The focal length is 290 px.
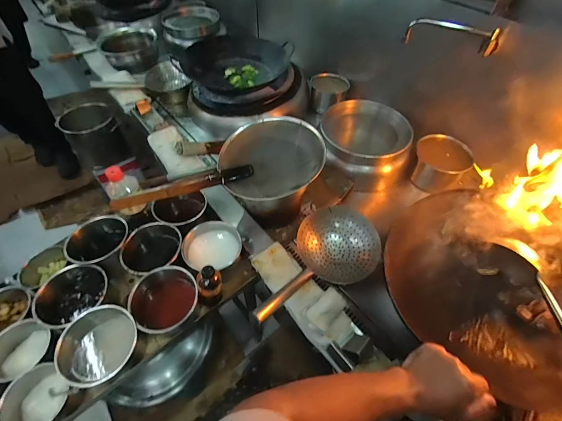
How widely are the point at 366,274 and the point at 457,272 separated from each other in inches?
8.74

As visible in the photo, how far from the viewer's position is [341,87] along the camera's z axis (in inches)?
51.32

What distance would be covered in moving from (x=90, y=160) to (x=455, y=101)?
5.784ft

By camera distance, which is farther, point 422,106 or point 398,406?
point 422,106

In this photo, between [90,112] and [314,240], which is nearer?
[314,240]

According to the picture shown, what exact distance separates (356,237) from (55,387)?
80.5cm

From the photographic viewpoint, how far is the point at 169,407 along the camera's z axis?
1.182 m

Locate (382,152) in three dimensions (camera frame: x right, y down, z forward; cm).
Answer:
(38.4, -21.9, 106.5)

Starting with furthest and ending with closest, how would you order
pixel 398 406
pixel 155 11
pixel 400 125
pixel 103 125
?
pixel 155 11
pixel 103 125
pixel 400 125
pixel 398 406

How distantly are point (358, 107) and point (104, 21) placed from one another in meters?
1.772

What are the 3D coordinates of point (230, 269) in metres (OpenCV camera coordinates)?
(-0.144, 0.169, 0.840)

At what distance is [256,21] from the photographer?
157.9 centimetres

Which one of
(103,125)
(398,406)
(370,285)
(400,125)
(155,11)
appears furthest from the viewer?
(155,11)

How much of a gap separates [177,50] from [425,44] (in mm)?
1346

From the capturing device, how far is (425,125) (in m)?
1.134

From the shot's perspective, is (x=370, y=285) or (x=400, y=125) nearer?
(x=370, y=285)

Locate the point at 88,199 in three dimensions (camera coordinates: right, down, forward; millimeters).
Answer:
(-1299, -73, 1980)

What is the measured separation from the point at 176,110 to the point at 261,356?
1.225m

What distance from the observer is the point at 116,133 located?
1661mm

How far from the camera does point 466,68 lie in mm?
878

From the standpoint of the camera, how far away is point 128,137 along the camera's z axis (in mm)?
1691

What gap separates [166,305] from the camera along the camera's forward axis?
80.2 centimetres

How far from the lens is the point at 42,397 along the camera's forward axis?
25.40 inches
